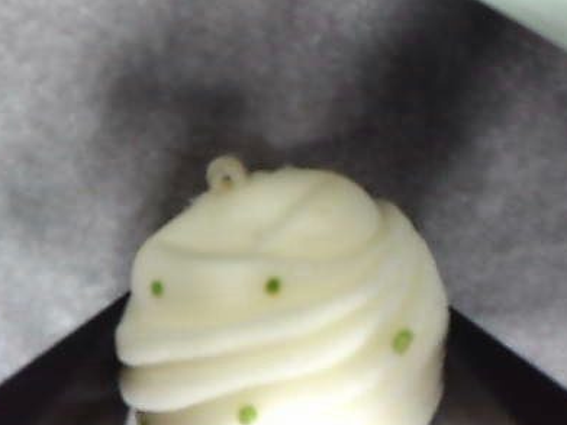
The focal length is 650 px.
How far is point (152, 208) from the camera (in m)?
0.12
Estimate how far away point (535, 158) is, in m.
0.11
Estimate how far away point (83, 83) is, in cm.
10.9
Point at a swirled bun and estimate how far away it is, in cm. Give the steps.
Position in the image: (284, 335)
Edge pixels: (131, 297), (442, 375)
Size in the image = sqrt((442 - 131)^2 + (375 - 297)^2) = 321 px
Real size ≈ 4.9 cm
Distance from the camera = focal length * real size / size in the image = 650 * 4.9 / 321 = 9.9 cm
